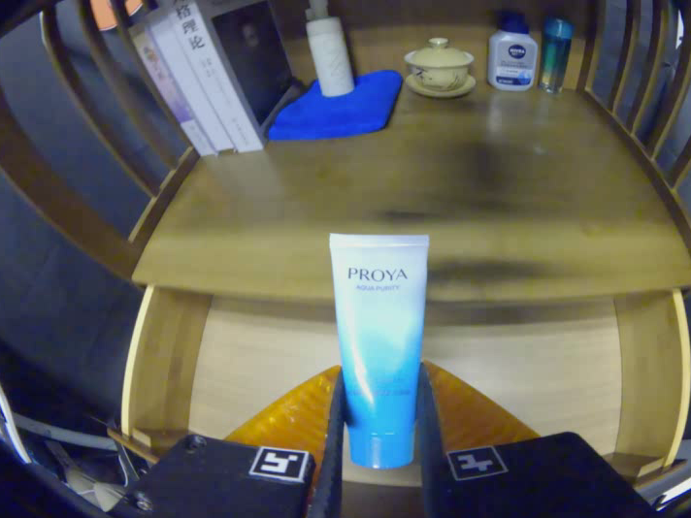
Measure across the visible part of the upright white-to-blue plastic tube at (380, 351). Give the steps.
True span: about 3.3 cm
Edges: (340, 351), (422, 352)
Apparent span = sqrt((422 - 340)^2 + (352 - 351)^2) = 82 px
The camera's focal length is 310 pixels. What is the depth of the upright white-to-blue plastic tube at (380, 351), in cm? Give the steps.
Distance = focal length * true span / apparent span = 310 * 3.3 / 82 = 12.5 cm
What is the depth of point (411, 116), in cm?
33.1
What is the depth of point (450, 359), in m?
0.27
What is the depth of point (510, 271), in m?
0.20
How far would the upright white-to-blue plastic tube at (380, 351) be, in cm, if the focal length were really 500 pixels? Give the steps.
Distance = focal length * true span / apparent span = 500 * 3.3 / 82 = 20.1 cm
